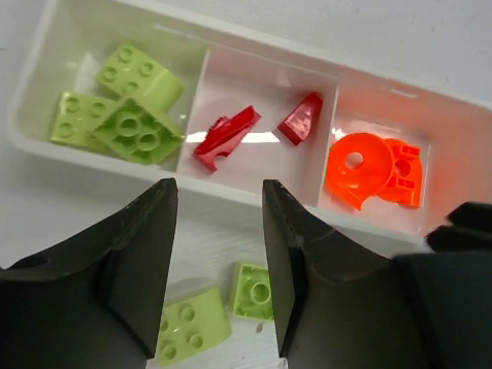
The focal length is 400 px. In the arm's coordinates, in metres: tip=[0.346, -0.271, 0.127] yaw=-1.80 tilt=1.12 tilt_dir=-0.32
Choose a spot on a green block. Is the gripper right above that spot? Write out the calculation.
Green block: at (195, 324)
Spot straight below the gripper: (200, 209)
Gap right in the image ≈ -0.004 m
Gap up in the image ≈ -0.069 m
Image right, in the arm's axes = (cos(yaw), sin(yaw)) = (cos(-1.80), sin(-1.80)) = (-0.227, -0.974)
Image up, in the arm's axes = (-sin(yaw), cos(yaw)) = (0.974, -0.227)
Move = gap right * image right + gap up * image up = -0.004 * (-0.227, -0.974) + (-0.069) * (0.974, -0.227) = (-0.066, 0.020) m
Goal = tip + move = (0.346, -0.271) + (-0.066, 0.020) = (0.280, -0.251) m
Distance to move = sqrt((-0.066)^2 + 0.020^2) = 0.069 m
Lined up (within 0.02 m)? 0.069 >= 0.02, so no
